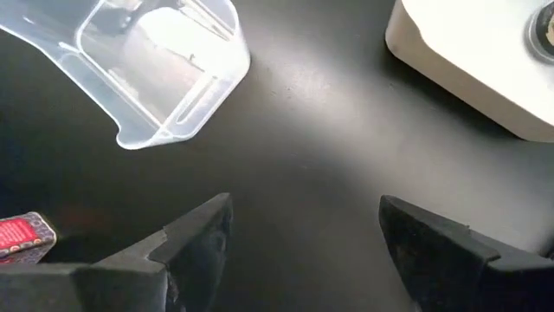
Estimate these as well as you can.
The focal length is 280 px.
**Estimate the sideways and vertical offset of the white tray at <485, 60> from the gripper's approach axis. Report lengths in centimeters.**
It's 18.1 cm to the right and 5.1 cm up in the gripper's frame.

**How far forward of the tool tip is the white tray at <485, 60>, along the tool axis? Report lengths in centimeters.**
That'd be 17.8 cm.

